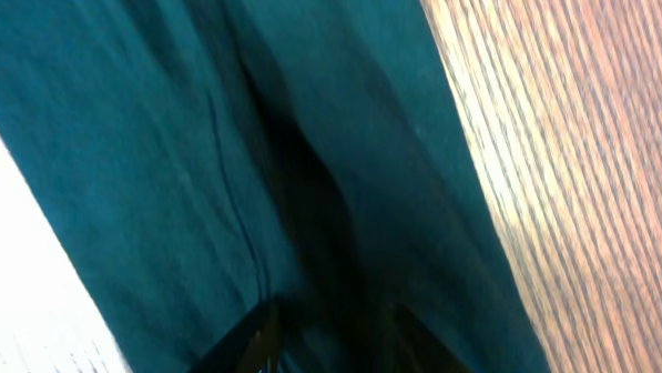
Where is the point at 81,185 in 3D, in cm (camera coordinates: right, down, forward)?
(-7.6, 0.0, 10.9)

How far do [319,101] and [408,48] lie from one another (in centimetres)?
3.3

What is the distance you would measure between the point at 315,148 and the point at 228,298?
0.054m

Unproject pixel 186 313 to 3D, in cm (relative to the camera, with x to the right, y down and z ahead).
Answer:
(-4.5, 4.0, 11.2)

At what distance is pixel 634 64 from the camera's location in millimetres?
126

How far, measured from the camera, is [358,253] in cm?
11.5

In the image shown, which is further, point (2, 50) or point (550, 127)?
point (550, 127)

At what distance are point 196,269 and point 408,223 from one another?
0.068m

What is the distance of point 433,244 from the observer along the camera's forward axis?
11.8 centimetres

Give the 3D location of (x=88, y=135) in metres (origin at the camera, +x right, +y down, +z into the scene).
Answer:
(-0.074, -0.015, 0.108)

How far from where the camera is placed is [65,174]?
109 millimetres

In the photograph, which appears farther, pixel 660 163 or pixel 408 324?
pixel 660 163

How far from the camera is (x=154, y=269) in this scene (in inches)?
4.37

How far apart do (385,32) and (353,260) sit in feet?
0.238

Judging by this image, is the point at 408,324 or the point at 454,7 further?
the point at 454,7

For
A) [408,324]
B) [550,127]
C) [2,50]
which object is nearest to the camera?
[408,324]

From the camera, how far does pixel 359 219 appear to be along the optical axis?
0.114 m

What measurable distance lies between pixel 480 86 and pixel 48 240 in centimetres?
15.3

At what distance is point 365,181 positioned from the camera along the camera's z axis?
11.4 centimetres

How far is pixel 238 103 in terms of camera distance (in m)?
0.111

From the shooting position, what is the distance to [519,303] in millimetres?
127

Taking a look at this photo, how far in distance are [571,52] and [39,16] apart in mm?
171

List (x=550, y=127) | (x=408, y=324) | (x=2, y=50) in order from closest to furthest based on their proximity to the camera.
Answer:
(x=408, y=324) < (x=2, y=50) < (x=550, y=127)
